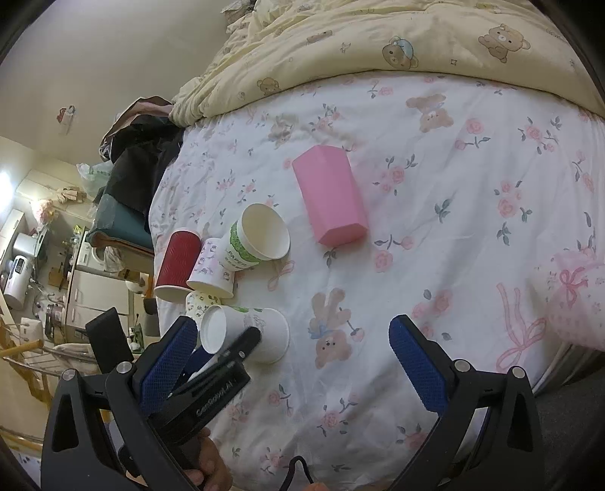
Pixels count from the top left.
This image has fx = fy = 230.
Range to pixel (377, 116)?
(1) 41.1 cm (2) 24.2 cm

2

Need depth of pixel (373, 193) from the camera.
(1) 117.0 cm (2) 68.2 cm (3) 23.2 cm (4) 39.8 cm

3

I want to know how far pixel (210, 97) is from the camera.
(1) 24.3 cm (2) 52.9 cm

2

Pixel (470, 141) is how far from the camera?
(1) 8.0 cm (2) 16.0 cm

2

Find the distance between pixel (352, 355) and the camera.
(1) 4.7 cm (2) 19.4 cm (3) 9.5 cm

2

